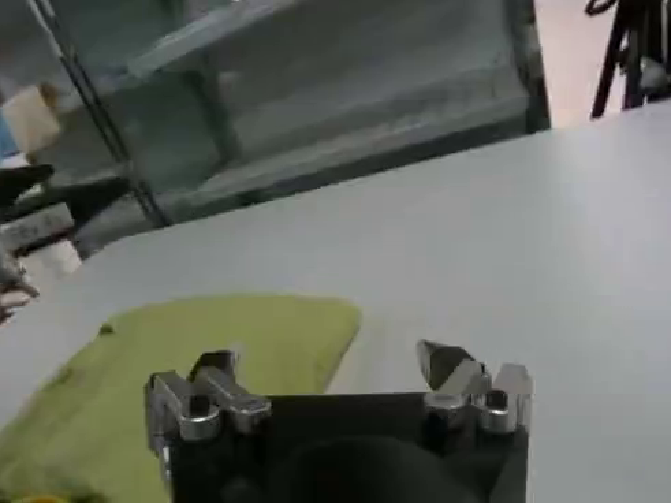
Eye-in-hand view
Prompt: Is the T-shirt at (x=276, y=342) nearer than 22 centimetres to the camera or not? (Y/N)
Response: N.

Prompt: Identify whichever of point (x=537, y=280) and point (x=377, y=170) lies farther from the camera.
Response: Point (x=377, y=170).

Prompt: Please tell me whether point (x=632, y=259) or point (x=96, y=38) is farther from the camera.
Response: Point (x=96, y=38).

Prompt: Find the depth of point (x=552, y=286). Roughly is fine. Spell it out.
Response: Twenty-nine centimetres.

